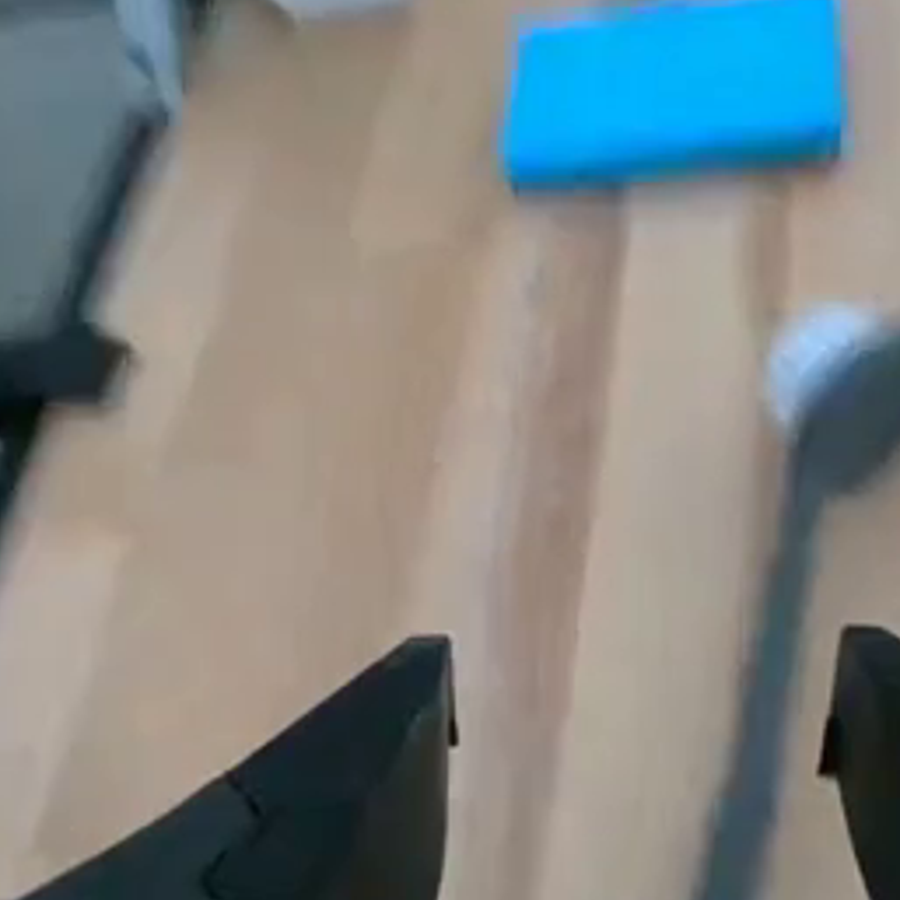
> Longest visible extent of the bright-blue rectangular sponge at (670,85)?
10.2 cm.
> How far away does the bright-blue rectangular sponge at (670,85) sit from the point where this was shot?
34.8 cm.
